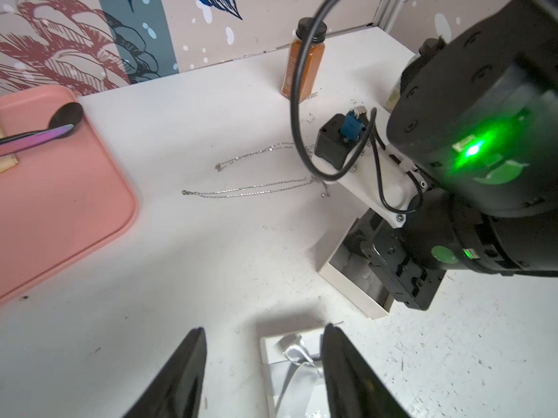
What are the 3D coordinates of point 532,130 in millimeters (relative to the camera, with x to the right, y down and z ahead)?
(86, -25, 85)

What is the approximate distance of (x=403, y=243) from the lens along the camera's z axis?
0.189 m

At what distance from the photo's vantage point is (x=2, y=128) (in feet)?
0.905

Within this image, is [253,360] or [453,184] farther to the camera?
[253,360]

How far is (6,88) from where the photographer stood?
0.296 metres

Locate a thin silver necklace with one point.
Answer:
(249, 190)

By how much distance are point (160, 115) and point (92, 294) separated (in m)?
0.244

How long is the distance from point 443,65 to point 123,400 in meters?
0.303

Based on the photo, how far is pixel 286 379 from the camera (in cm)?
18.6

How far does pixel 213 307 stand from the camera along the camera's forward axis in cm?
23.3

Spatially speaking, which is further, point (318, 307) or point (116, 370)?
point (318, 307)

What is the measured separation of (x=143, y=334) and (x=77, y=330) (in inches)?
2.24

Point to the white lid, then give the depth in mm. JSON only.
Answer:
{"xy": [293, 362], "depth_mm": 188}

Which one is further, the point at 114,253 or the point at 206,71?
the point at 206,71

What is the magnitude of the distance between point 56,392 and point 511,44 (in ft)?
1.112

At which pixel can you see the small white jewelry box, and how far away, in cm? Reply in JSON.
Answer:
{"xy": [354, 289], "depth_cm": 25.1}

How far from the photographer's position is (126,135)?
0.313m

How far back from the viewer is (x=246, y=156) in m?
0.334

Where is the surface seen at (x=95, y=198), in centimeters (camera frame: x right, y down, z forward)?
(-21.4, -1.1, 25.9)

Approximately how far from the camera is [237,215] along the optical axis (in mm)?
287
